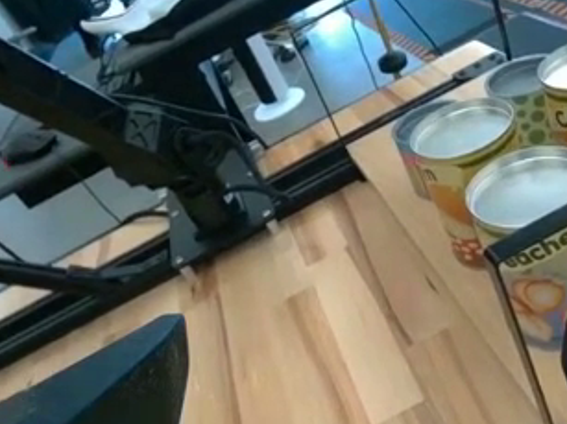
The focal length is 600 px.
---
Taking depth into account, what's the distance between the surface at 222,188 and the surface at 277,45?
Approximately 3200 mm.
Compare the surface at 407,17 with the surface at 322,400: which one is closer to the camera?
The surface at 322,400.
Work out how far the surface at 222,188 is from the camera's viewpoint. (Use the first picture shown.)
Approximately 660 mm.
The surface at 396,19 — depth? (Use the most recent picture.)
Approximately 3382 mm.
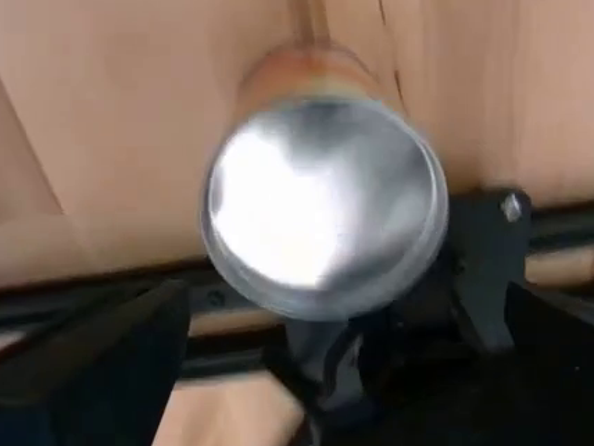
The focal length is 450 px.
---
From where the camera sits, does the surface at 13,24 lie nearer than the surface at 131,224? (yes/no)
Yes.
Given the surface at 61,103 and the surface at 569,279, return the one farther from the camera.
The surface at 569,279.
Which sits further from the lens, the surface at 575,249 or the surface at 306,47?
The surface at 575,249.
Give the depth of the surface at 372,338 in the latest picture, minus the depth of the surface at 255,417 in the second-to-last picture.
-272 mm.
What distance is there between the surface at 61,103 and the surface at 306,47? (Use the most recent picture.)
Approximately 112 mm.
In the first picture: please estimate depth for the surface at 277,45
Approximately 3704 mm.
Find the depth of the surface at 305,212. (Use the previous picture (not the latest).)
Approximately 666 mm.
